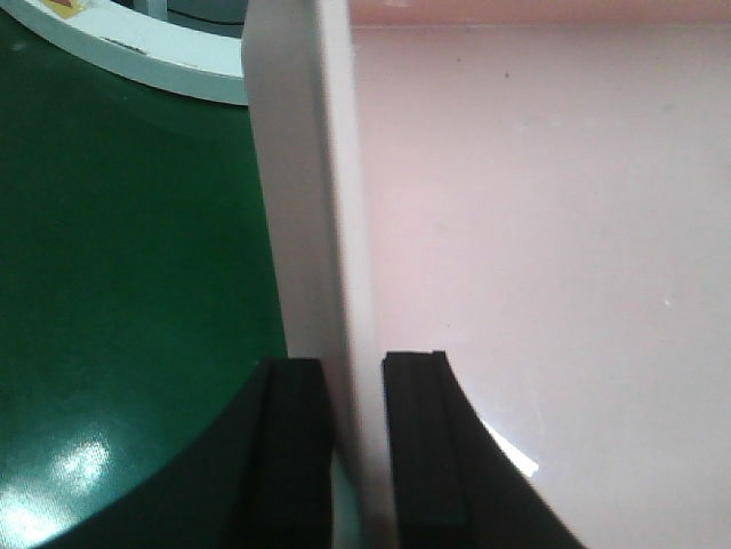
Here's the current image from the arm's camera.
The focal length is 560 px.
Query: Is it the case that the point at column 668, row 95 is closer to the camera than the wall at column 303, row 229? Write 1 for yes and 0 for no.
Result: 0
Query: The point at column 540, row 153 — depth, in cm?
Result: ~22.4 centimeters
Query: in the picture how much farther away the point at column 24, row 477 is than the point at column 540, row 381
(in cm)
Result: ~9.6 centimeters
Query: Of the point at column 683, row 471 and the point at column 115, row 380, is the latter farther from the camera? Write 1 for yes and 0 for no.
Result: 1
